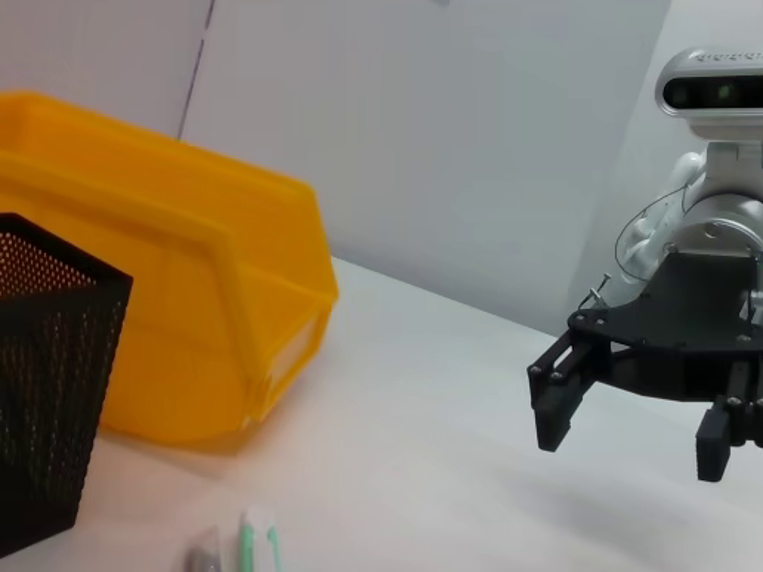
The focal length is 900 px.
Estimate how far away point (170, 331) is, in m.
0.42
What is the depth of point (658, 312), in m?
0.44
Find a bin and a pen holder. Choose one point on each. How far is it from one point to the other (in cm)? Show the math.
Bin: at (164, 291), depth: about 42.1 cm
Pen holder: at (45, 396), depth: about 32.7 cm
Offset across the image: about 3.2 cm
Depth offset = 42.1 - 32.7 = 9.4 cm
Straight-line distance = sqrt(offset across the image^2 + depth offset^2) = sqrt(3.2^2 + 9.4^2) = 9.9 cm
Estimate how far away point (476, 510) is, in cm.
48.1
